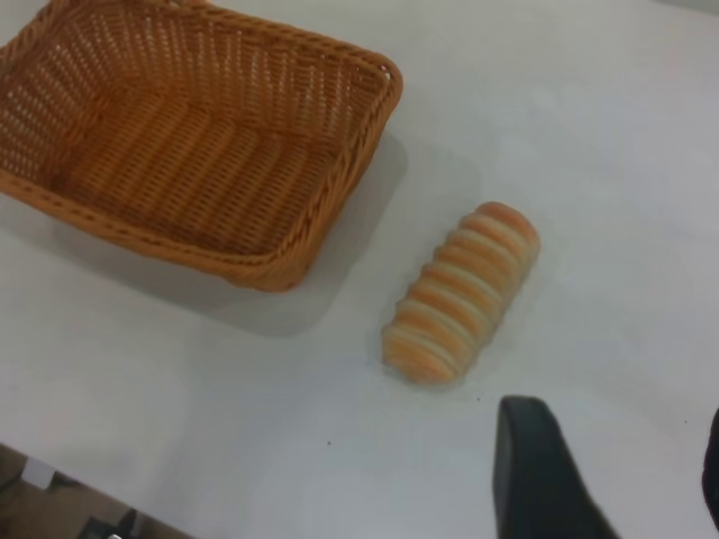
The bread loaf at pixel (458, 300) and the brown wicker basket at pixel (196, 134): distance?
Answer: 278 mm
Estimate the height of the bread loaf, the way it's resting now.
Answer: 44 mm
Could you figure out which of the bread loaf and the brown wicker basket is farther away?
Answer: The brown wicker basket
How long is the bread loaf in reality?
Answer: 141 mm
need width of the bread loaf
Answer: 63 mm
